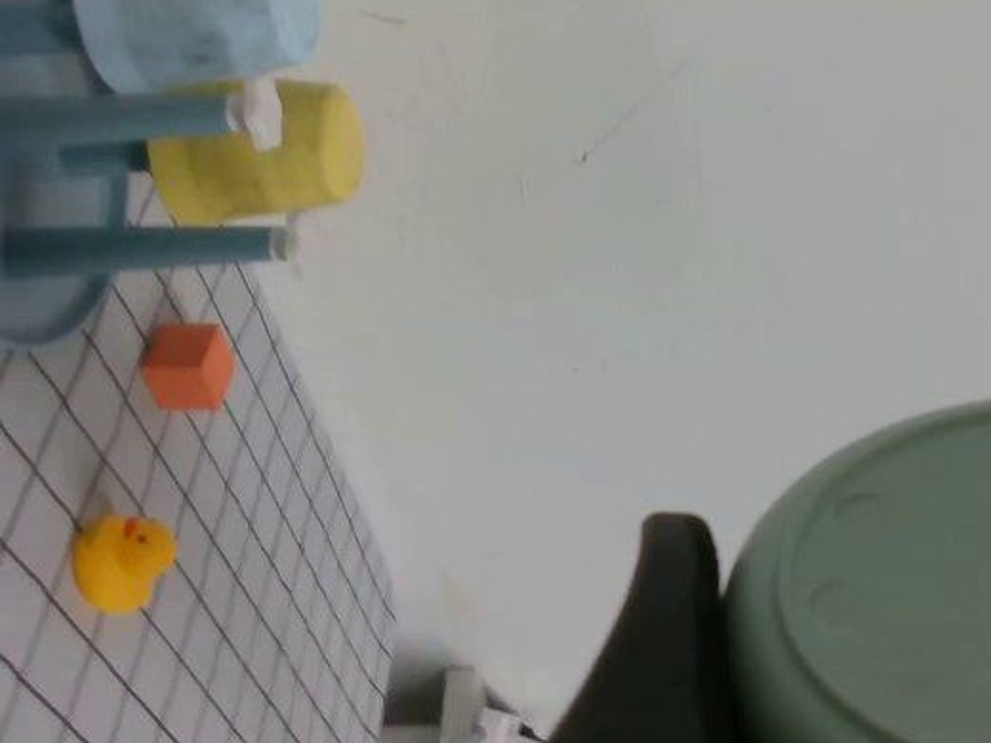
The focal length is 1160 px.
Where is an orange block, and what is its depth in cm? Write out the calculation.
Pixel: (187, 364)
Opposite edges: (140, 366), (233, 366)
Apparent size = 233 - 140 = 93 px
Actual size ~ 5.2 cm
Distance = focal length * actual size / apparent size = 1160 * 5.2 / 93 = 64.9 cm
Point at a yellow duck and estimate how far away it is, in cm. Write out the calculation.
Pixel: (124, 561)
Opposite edges: (117, 613), (127, 516)
Apparent size = sqrt((127 - 117)**2 + (613 - 516)**2) = 98 px
Actual size ~ 4.8 cm
Distance = focal length * actual size / apparent size = 1160 * 4.8 / 98 = 56.8 cm
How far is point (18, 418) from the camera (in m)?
0.54
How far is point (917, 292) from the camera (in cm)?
78.4
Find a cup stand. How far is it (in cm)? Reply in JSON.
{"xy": [29, 311], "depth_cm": 55.1}
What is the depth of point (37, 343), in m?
0.55
